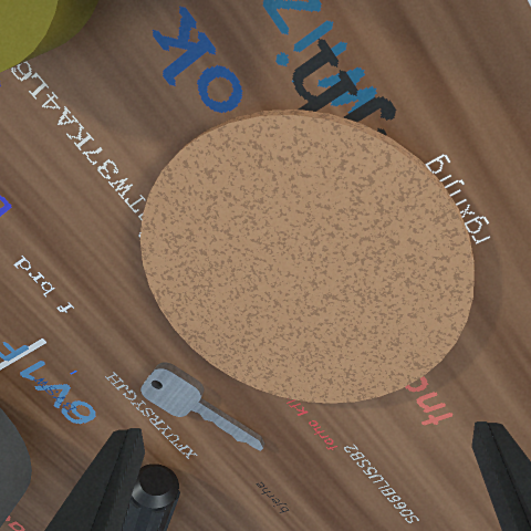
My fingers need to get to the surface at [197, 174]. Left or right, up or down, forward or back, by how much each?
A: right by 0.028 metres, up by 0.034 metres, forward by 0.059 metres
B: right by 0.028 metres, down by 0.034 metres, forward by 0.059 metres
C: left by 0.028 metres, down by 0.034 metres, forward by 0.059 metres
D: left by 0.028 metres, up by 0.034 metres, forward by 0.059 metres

D

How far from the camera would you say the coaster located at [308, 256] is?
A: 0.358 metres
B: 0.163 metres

B

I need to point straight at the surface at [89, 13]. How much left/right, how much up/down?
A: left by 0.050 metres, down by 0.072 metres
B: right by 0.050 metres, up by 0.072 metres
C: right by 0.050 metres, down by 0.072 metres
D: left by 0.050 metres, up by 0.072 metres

D

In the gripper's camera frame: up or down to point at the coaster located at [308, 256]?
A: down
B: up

B

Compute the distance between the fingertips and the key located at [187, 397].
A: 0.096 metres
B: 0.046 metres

A

